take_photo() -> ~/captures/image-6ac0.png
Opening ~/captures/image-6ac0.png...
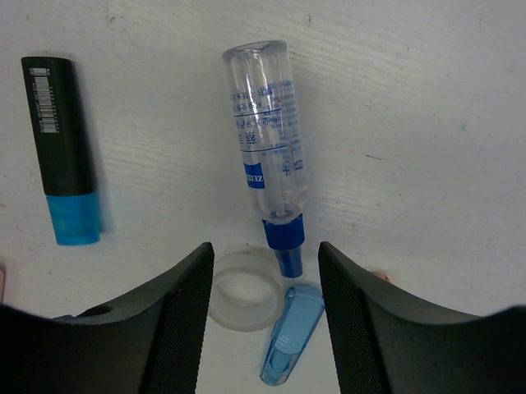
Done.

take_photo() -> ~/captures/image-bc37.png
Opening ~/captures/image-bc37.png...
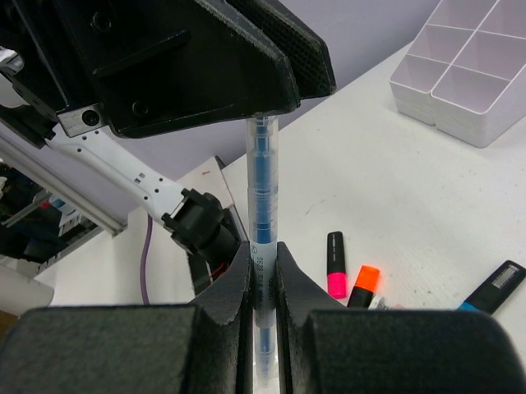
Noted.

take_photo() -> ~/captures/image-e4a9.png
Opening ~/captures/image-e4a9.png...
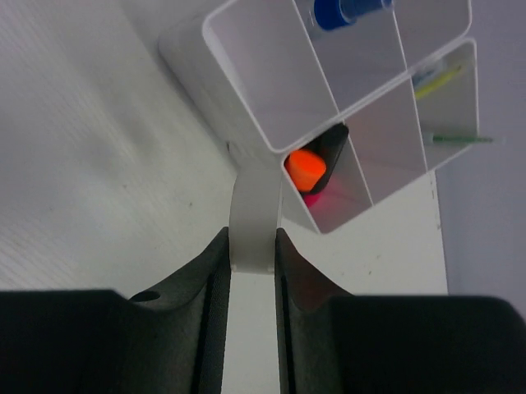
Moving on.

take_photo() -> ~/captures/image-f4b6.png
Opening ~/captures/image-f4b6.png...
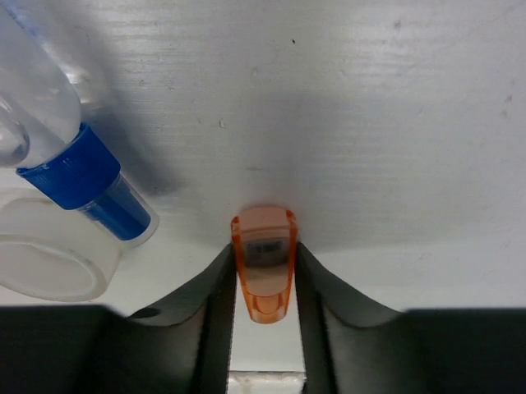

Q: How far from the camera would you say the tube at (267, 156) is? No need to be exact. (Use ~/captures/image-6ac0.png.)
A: 0.16 m
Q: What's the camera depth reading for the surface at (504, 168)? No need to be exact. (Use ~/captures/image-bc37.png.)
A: 0.45 m
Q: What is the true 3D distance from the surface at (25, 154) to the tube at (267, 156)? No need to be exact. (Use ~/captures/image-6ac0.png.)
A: 0.15 m
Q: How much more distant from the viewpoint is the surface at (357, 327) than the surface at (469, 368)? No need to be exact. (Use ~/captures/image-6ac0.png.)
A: 0.04 m
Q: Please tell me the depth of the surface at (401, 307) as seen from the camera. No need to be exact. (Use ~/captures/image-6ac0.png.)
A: 0.07 m
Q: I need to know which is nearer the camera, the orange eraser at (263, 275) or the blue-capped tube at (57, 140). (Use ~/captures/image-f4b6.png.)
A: the blue-capped tube
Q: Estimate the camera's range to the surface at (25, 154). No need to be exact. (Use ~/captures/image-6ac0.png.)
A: 0.19 m
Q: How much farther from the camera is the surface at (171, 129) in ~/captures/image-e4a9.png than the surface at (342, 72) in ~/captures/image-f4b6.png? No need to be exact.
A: 0.15 m
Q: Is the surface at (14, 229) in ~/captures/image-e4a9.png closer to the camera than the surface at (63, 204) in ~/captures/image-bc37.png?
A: yes
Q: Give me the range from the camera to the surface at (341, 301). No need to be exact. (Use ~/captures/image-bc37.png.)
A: 0.44 m
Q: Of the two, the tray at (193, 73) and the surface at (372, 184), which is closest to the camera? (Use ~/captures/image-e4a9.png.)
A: the tray at (193, 73)
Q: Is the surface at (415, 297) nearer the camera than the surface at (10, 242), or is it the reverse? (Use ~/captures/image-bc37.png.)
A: the surface at (415, 297)
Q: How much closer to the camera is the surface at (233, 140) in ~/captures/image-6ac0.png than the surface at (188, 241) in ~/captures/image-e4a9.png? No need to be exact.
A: 0.09 m
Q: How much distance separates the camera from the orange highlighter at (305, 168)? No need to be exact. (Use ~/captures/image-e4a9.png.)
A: 0.22 m
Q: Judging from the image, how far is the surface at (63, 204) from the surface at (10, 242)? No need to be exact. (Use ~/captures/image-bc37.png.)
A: 0.77 m
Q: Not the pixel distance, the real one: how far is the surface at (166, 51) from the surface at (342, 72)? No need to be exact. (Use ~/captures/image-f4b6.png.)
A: 0.05 m
